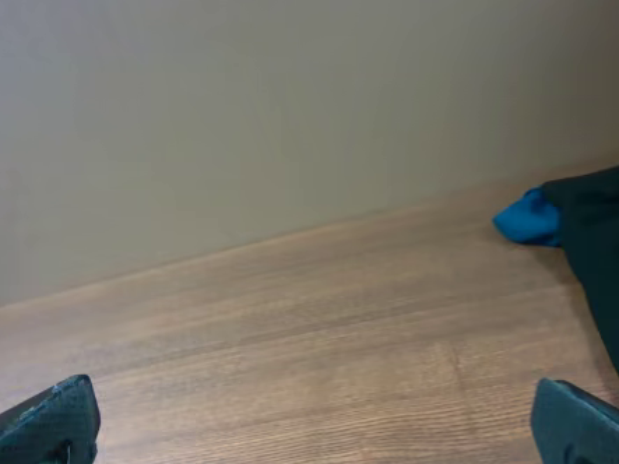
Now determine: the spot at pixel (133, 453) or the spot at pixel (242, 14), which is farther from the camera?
the spot at pixel (242, 14)
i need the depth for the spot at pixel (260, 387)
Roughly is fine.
38 cm
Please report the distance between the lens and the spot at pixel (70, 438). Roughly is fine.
9 cm
